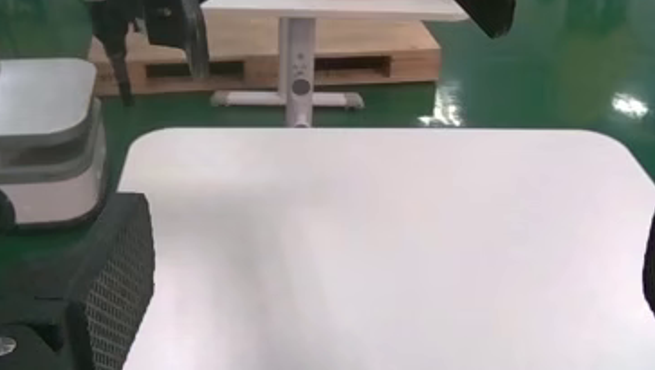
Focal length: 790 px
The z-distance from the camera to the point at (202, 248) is 76.4 centimetres.
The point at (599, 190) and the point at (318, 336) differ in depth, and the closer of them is the point at (318, 336).
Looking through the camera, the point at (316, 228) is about 78.7 centimetres away.
